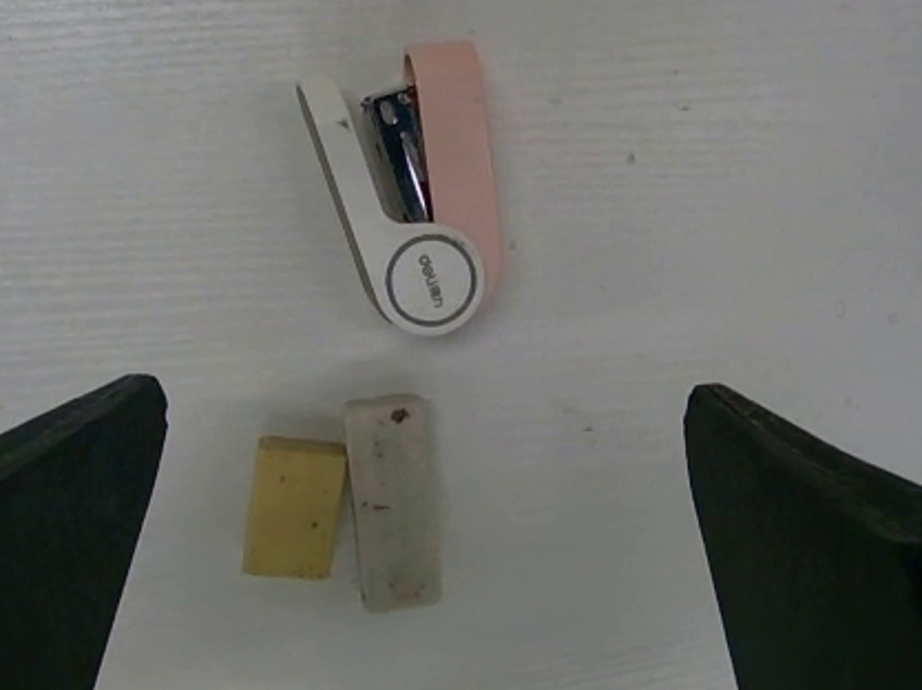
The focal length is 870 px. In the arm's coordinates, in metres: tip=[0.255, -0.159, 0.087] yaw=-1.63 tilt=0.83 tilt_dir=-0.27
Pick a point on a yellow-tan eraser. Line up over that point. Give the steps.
Yellow-tan eraser: pixel (299, 474)
Where the gripper would land: (367, 342)
Gap right in the image ≈ -0.018 m
Gap up in the image ≈ -0.031 m
Image right, in the arm's axes = (cos(yaw), sin(yaw)) = (cos(-1.63), sin(-1.63)) = (-0.059, -0.998)
Image up, in the arm's axes = (-sin(yaw), cos(yaw)) = (0.998, -0.059)
Move = gap right × image right + gap up × image up = -0.018 × (-0.059, -0.998) + (-0.031) × (0.998, -0.059) = (-0.030, 0.020) m
Goal = tip + move = (0.255, -0.159) + (-0.030, 0.020) = (0.225, -0.139) m
Length of the move = √((-0.030)² + 0.020²) = 0.036 m
Lined up before moving (within 0.02 m)? 0.036 ≥ 0.02, so no
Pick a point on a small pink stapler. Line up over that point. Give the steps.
Small pink stapler: pixel (403, 151)
Where the gripper would land: (367, 342)
Gap right in the image ≈ 0.005 m
Gap up in the image ≈ 0.046 m
Image right, in the arm's axes = (cos(yaw), sin(yaw)) = (cos(-1.63), sin(-1.63)) = (-0.059, -0.998)
Image up, in the arm's axes = (-sin(yaw), cos(yaw)) = (0.998, -0.059)
Move = gap right × image right + gap up × image up = 0.005 × (-0.059, -0.998) + 0.046 × (0.998, -0.059) = (0.046, -0.008) m
Goal = tip + move = (0.255, -0.159) + (0.046, -0.008) = (0.301, -0.167) m
Length of the move = √(0.046² + (-0.008)²) = 0.047 m
Lined up before moving (within 0.02 m)? 0.047 ≥ 0.02, so no
